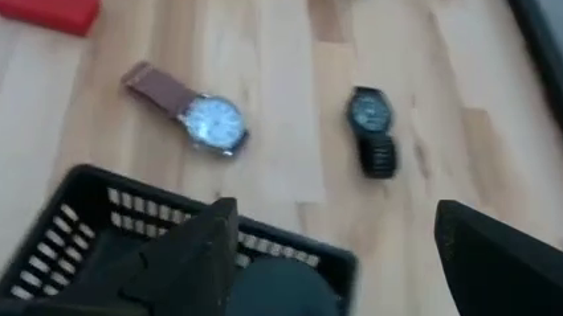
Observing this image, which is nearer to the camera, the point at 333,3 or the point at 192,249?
the point at 192,249

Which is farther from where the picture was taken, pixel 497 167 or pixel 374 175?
pixel 497 167

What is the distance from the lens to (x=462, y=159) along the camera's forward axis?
338 mm

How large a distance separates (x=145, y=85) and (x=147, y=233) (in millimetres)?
103

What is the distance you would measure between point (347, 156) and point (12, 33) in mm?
257

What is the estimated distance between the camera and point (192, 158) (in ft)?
0.963

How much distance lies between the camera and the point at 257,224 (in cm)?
22.4

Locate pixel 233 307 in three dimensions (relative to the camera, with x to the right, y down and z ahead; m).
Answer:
(-0.017, 0.054, 0.158)

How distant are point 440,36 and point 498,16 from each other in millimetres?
87

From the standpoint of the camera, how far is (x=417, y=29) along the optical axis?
400 millimetres

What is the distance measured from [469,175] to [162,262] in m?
0.309

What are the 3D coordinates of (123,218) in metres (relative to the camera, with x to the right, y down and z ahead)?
(-0.088, 0.034, 0.245)

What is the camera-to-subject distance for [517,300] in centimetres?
7.2

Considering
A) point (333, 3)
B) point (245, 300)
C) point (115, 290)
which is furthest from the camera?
point (333, 3)

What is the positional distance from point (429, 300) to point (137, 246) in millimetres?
187

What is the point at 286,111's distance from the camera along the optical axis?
0.326 m

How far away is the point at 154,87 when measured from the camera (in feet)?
0.960

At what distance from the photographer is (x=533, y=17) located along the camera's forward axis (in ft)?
1.382

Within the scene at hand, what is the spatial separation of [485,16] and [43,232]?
16.98 inches

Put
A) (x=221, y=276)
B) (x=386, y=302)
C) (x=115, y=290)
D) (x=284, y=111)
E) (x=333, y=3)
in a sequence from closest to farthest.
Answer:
(x=115, y=290) → (x=221, y=276) → (x=386, y=302) → (x=284, y=111) → (x=333, y=3)

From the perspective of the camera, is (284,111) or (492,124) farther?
(492,124)

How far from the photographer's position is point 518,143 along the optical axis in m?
0.358

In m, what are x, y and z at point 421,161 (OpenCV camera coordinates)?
(0.109, 0.003, 0.329)
